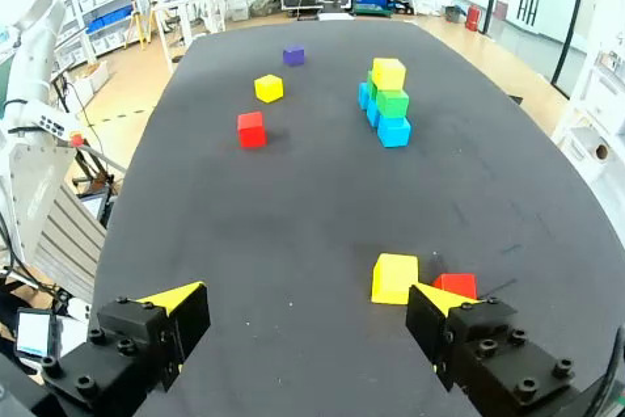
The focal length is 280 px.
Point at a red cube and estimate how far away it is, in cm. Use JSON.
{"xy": [249, 123], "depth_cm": 31.4}
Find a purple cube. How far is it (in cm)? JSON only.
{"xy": [292, 55], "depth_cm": 47.5}
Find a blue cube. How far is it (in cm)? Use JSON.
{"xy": [395, 130], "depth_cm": 31.4}
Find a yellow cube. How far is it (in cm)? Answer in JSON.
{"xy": [395, 270], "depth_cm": 19.3}
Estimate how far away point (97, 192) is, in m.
0.811
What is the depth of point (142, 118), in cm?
172.0
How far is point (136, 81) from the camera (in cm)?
218.8
